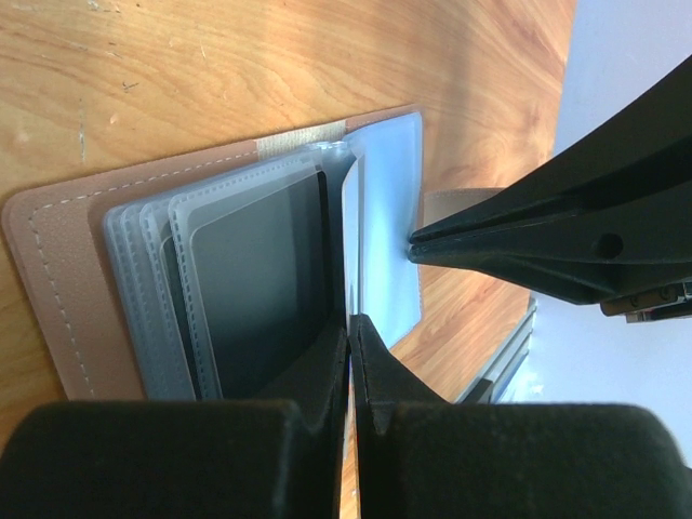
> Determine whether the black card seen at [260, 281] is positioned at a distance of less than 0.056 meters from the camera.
no
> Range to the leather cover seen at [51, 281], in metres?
approximately 0.086 meters
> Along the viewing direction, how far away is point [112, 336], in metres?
approximately 0.098 meters
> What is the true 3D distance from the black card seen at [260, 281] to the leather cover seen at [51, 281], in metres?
approximately 0.053 meters
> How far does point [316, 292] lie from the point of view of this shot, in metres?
approximately 0.154 meters
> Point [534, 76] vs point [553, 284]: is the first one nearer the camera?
no
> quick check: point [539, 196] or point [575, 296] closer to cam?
point [539, 196]
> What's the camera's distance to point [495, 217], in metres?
approximately 0.171 meters
